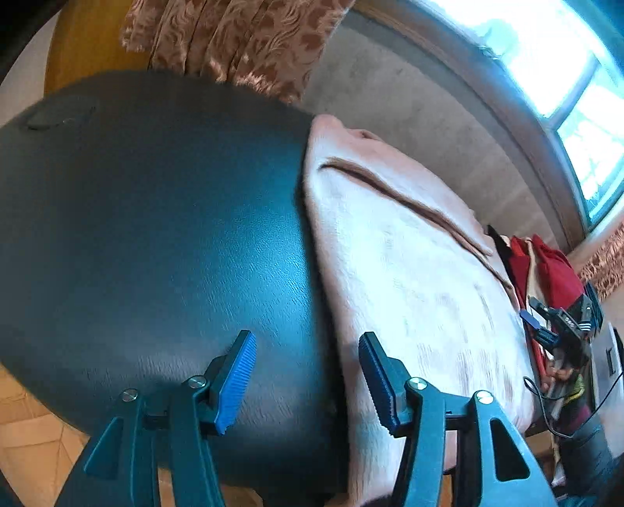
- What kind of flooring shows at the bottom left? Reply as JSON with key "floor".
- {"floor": "light wood parquet"}
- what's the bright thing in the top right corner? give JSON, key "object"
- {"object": "window"}
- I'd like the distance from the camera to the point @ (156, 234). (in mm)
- 140 millimeters
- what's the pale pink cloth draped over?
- the dark leather-like surface
